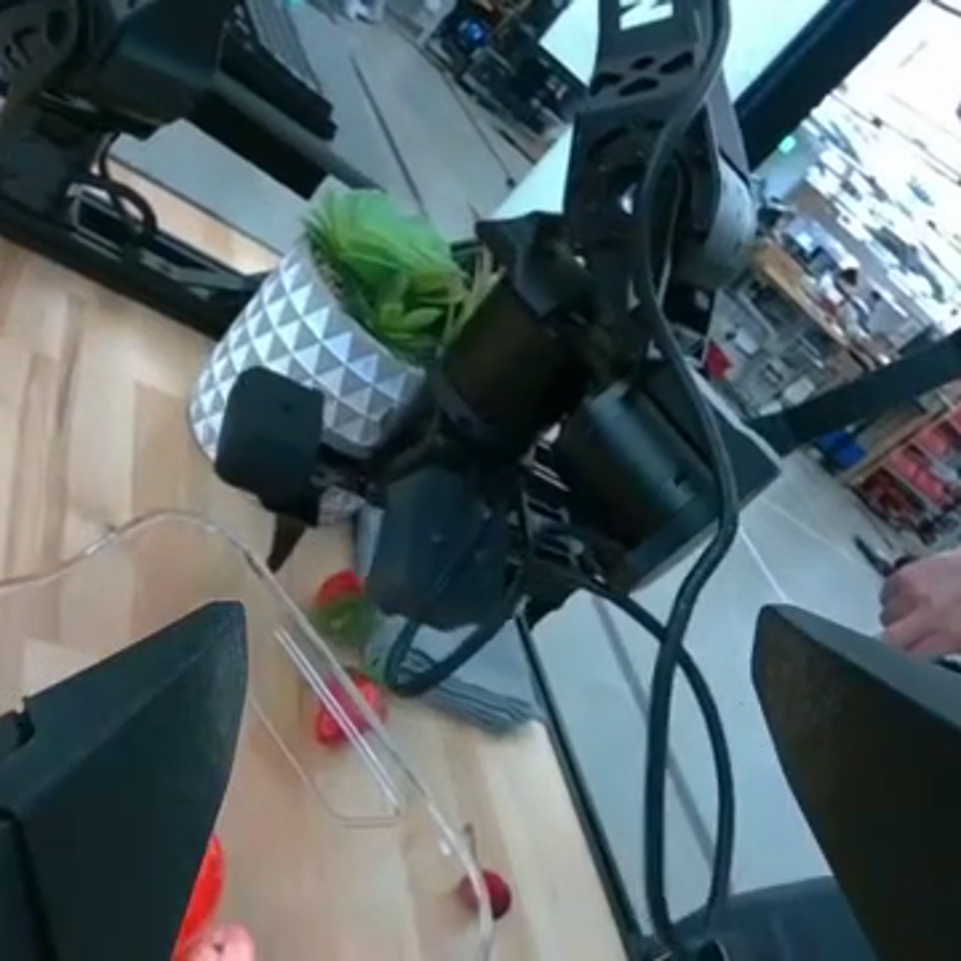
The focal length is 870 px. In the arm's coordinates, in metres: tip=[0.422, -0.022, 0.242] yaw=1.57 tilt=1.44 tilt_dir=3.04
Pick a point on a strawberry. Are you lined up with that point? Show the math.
Strawberry: at (327, 730)
Where the gripper would land if lowered vertically: below the image
Error right in the image ≈ 0.089 m
Error up in the image ≈ 0.213 m
Image right, in the arm's axes = (cos(yaw), sin(yaw)) = (cos(1.57), sin(1.57)) = (0.001, 1.000)
Image up, in the arm's axes = (-sin(yaw), cos(yaw)) = (-1.000, 0.001)
Move = error right × image right + error up × image up = 0.089 × (0.001, 1.000) + 0.213 × (-1.000, 0.001) = (-0.213, 0.089) m
New position = tip + move = (0.422, -0.022) + (-0.213, 0.089) = (0.209, 0.067) m
Length of the move = √((-0.213)² + 0.089²) = 0.231 m
Lined up (within 0.02 m)? 0.231 ≥ 0.02, so no
